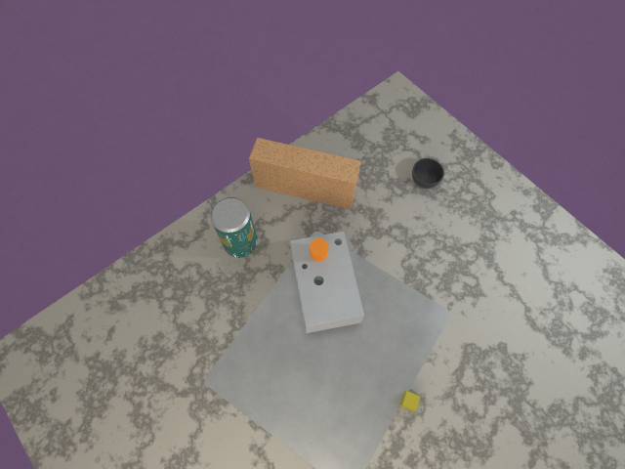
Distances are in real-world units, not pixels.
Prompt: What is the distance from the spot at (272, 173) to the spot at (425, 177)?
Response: Roughly 31.5 cm.

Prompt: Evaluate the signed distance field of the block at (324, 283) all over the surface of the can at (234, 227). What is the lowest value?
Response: Roughly 6.7 cm.

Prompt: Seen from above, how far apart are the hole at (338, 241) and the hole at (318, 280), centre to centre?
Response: Roughly 8.1 cm.

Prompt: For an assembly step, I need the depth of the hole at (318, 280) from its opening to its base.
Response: Roughly 2.2 cm.

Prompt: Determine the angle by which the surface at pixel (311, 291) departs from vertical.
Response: Roughly 90°.

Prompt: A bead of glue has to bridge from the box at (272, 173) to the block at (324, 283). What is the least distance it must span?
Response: Roughly 7.5 cm.

